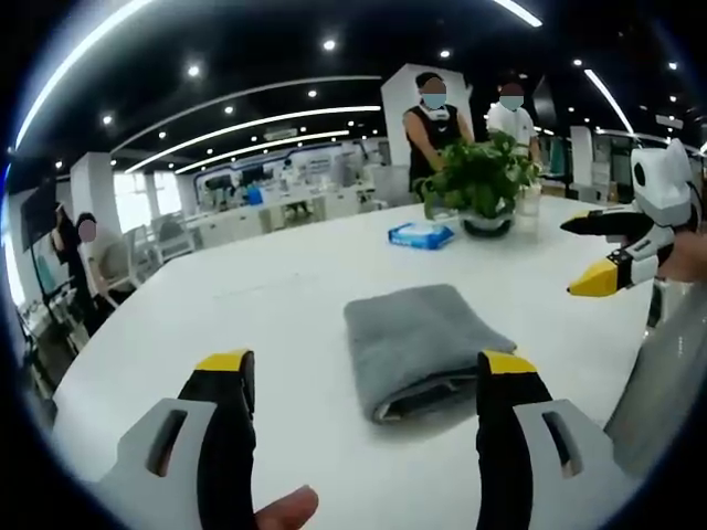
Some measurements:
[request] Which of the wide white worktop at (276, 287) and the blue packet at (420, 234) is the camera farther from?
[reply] My answer is the blue packet.
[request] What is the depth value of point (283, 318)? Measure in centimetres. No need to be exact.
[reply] Approximately 38 centimetres.
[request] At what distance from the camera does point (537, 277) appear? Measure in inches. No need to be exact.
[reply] I'd estimate 15 inches.
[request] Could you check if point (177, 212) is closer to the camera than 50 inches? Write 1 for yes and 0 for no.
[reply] 0
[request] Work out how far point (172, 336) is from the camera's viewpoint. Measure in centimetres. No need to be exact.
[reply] Point (172, 336) sits about 34 centimetres away.
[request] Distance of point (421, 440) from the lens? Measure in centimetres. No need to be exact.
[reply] That's 16 centimetres.
